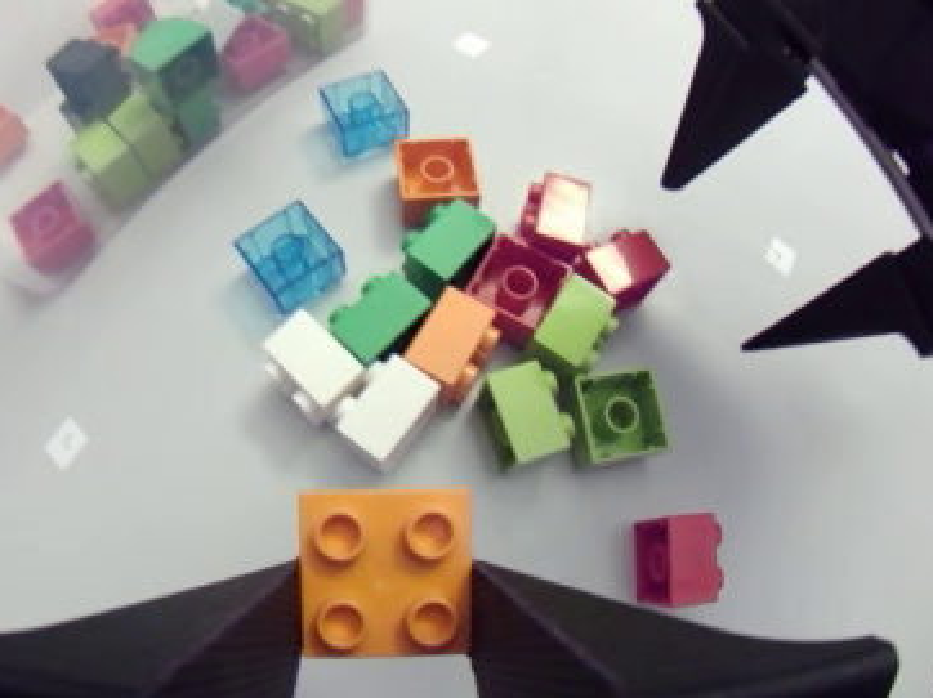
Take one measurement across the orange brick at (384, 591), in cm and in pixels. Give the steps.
Real size ≈ 3.1 cm
Edge pixels: (384, 490), (384, 655)
Apparent size = 655 − 490 = 165 px
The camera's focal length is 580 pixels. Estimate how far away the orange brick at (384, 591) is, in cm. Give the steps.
Distance = focal length × real size / apparent size = 580 × 3.1 / 165 = 10.9 cm
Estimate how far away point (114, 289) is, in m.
0.236
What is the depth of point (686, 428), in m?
0.215
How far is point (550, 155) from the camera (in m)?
0.247
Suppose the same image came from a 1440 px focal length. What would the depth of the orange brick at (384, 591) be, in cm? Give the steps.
Distance = focal length × real size / apparent size = 1440 × 3.1 / 165 = 27.1 cm
